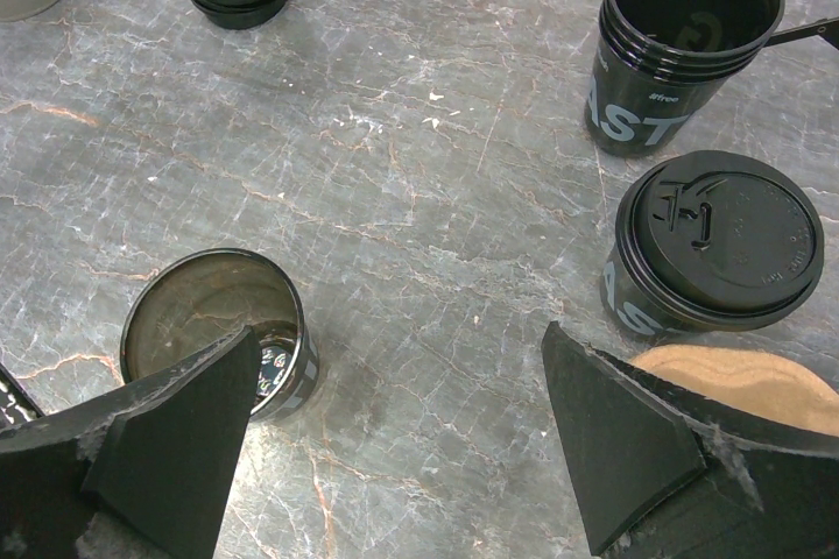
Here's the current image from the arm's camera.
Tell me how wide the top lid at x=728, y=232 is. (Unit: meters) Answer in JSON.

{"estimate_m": 0.081}

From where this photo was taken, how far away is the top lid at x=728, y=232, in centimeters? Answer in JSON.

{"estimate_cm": 22.5}

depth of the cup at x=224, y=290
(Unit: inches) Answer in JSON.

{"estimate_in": 10.7}

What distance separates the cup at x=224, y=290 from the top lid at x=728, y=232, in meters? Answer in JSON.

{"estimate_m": 0.249}

